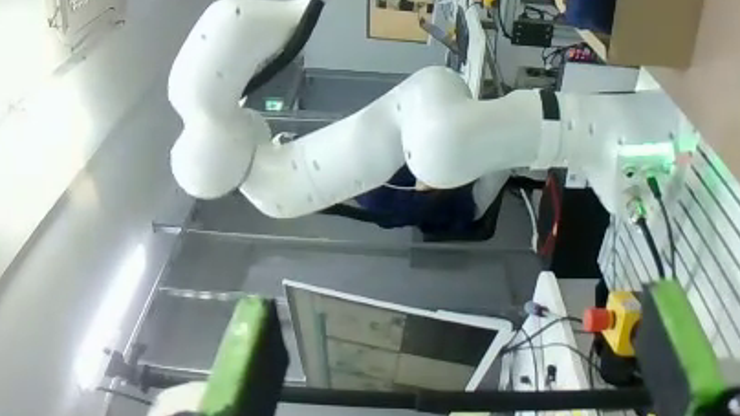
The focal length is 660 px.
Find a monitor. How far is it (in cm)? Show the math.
Location: (396, 345)
Opposite edges: (296, 332), (473, 373)
Apparent size = sqrt((473 - 296)**2 + (373 - 332)**2) = 182 px
Actual size ~ 31.1 cm
Depth = focal length * actual size / apparent size = 660 * 31.1 / 182 = 112.8 cm
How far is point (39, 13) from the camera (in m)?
2.370
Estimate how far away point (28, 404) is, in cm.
222.2
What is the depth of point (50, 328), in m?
2.481
